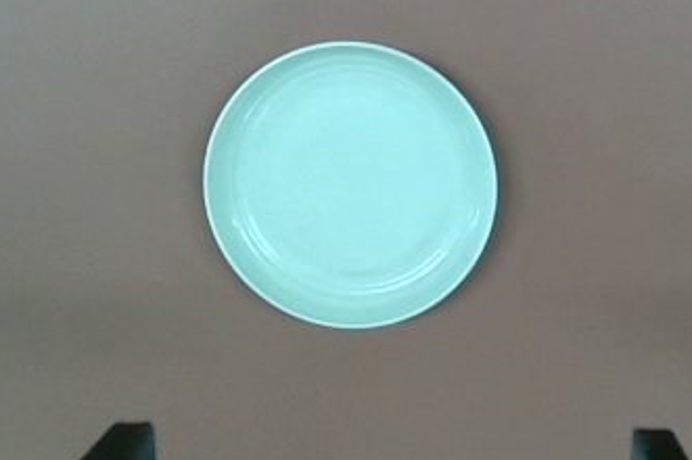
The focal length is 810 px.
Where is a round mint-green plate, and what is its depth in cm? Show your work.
Location: (350, 168)
Edge pixels: (246, 81), (453, 288)
Apparent size = √((453 − 246)² + (288 − 81)²) = 293 px
True size ≈ 19.8 cm
Distance = focal length × true size ÷ apparent size = 810 × 19.8 ÷ 293 = 54.7 cm
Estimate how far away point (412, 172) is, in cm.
55.9
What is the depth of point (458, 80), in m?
0.555
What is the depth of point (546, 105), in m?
0.556
